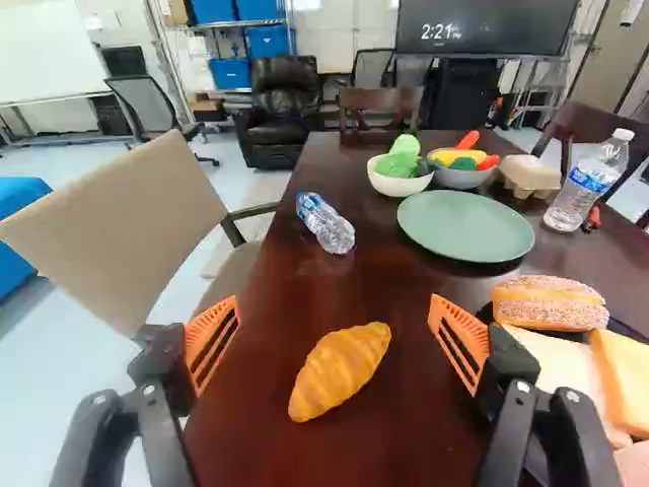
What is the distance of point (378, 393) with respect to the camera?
10.27 inches

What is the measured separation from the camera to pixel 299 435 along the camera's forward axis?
0.232m

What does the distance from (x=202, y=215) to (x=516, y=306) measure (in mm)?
717

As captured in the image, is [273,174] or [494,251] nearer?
[494,251]

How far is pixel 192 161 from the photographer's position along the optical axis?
2.105 feet

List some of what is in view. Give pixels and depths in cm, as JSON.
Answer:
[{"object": "green plate", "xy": [467, 224], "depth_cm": 49.8}, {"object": "golden croissant", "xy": [339, 372], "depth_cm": 24.0}, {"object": "standing bottle", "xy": [591, 181], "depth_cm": 41.5}]

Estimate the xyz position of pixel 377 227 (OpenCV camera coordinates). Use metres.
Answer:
(0.089, -0.051, 0.501)

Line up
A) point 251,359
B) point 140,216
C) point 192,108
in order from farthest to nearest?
point 192,108 > point 140,216 > point 251,359

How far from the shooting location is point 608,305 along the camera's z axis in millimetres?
341

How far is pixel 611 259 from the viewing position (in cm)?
41.5

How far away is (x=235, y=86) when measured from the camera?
279.3cm

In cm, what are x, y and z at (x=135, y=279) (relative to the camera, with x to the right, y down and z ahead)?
(-40.0, 5.5, 48.2)

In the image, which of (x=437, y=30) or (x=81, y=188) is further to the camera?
(x=437, y=30)

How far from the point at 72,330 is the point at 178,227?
1.142 metres

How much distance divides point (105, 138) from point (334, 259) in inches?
193.61

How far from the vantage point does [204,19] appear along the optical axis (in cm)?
224.4

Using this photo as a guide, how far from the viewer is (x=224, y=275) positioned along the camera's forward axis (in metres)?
0.740

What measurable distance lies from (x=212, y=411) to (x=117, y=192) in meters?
0.443
